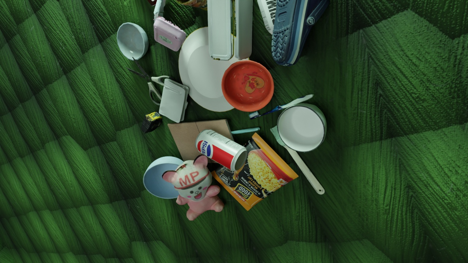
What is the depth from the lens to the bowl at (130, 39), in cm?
97.5
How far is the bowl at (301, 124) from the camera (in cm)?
79.3
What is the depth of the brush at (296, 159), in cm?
86.7
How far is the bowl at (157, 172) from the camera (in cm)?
106.3
